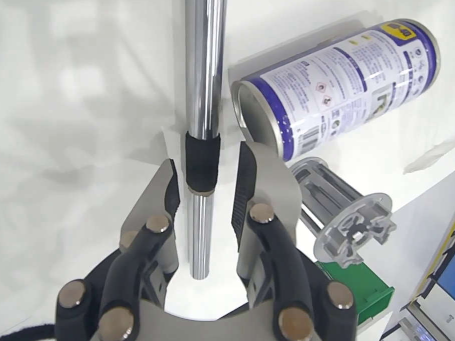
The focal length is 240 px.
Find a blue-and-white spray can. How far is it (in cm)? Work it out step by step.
Location: (339, 77)
Edges: (321, 46), (357, 126)
Apparent size = sqrt((357 - 321)^2 + (126 - 46)^2) = 88 px
Physical size: about 4.3 cm
Depth = focal length * physical size / apparent size = 240 * 4.3 / 88 = 11.7 cm
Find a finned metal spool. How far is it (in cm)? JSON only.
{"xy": [345, 211], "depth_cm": 13.6}
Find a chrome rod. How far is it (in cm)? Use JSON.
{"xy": [204, 11], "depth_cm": 9.7}
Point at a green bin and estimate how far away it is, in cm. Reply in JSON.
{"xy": [362, 289], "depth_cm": 118.7}
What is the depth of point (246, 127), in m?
0.130
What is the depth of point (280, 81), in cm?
10.7
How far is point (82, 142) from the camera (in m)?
0.119
